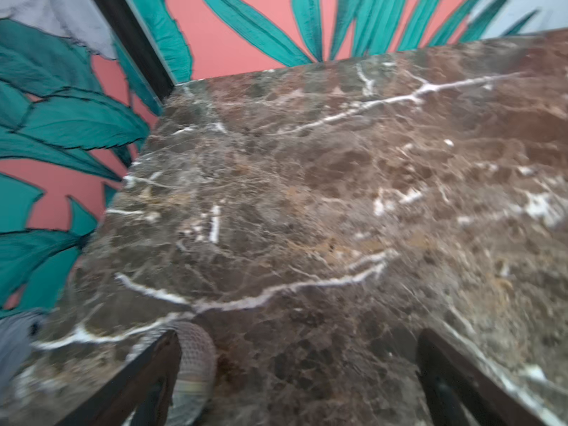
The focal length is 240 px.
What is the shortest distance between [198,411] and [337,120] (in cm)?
26.0

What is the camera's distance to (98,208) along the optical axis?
0.333 meters

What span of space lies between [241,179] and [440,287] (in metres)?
0.192

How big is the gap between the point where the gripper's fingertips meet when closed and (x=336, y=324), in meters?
0.075

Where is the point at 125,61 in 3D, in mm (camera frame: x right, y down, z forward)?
(-239, -217, 374)

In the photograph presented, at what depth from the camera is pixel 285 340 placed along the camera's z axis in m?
0.163

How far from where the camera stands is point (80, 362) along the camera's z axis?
0.617 feet

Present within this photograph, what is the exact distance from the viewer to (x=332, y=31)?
1.108 ft

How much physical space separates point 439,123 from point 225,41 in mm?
324

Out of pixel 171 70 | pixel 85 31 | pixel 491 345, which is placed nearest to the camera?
pixel 491 345

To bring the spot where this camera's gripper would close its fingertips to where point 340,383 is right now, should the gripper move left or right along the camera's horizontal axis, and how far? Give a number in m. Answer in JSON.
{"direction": "right", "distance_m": 0.030}

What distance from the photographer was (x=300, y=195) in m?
0.222

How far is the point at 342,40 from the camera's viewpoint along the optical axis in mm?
343

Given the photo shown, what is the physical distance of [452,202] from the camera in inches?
7.28

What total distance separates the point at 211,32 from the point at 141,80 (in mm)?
139

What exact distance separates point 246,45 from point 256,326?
37.4 cm

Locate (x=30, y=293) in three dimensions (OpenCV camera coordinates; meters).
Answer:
(-0.256, 0.076, 0.261)

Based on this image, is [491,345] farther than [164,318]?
No

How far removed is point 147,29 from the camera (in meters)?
0.368

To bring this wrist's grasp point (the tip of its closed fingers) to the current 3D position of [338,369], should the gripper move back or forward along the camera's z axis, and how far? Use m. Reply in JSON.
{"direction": "forward", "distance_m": 0.053}

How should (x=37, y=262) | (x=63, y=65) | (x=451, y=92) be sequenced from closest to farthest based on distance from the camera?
(x=451, y=92)
(x=37, y=262)
(x=63, y=65)

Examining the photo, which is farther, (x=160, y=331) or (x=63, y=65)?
(x=63, y=65)

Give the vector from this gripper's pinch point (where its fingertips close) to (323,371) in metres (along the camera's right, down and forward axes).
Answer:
(0.020, 0.043, 0.054)

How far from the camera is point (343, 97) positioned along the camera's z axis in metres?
0.282

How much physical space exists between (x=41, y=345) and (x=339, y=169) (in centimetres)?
28.2

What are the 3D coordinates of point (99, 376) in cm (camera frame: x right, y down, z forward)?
(-12.9, 10.8, 18.0)

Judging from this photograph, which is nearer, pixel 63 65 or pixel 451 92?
pixel 451 92
